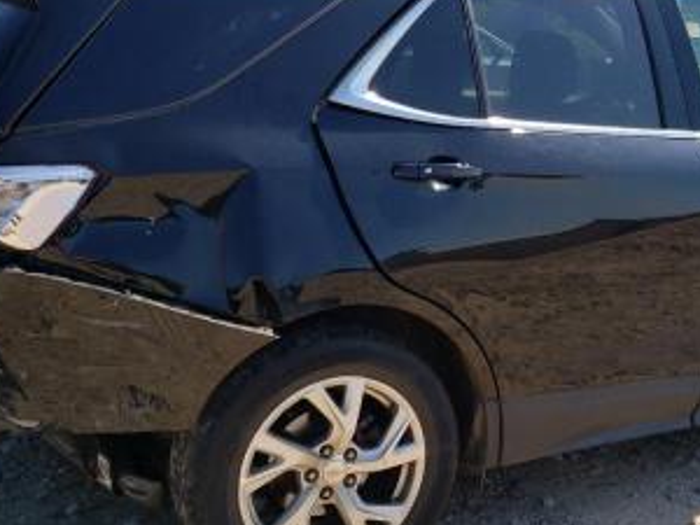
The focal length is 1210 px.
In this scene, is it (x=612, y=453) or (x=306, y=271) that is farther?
(x=612, y=453)

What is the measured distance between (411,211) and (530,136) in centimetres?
48

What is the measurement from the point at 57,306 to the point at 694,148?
2.05m

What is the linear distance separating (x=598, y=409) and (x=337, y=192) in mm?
1168

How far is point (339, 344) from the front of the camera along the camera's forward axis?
3.32 meters

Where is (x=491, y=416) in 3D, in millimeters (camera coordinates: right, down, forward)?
(426, 466, 3627)

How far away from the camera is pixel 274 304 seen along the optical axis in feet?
10.5

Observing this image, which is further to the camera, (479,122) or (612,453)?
(612,453)

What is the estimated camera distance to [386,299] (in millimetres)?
3347

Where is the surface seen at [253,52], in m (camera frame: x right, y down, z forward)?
(-0.26, -0.57, 3.33)

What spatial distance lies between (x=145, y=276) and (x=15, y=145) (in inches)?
17.5

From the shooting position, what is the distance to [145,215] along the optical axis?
3124mm

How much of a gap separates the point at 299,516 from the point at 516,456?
2.45 feet

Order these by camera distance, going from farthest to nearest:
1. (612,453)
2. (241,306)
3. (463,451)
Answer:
(612,453), (463,451), (241,306)

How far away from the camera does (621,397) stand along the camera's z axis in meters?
3.82

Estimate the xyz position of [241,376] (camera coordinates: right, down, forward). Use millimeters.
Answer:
(-284, 304, 3258)

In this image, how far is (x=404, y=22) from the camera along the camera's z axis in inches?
138

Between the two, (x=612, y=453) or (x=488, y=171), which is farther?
(x=612, y=453)

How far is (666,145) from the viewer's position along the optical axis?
3.80 m

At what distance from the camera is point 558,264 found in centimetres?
360

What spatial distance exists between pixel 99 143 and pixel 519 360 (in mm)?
1373

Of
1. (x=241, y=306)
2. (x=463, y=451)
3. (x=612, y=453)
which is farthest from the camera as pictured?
(x=612, y=453)

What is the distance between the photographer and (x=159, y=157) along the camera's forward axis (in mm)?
3144
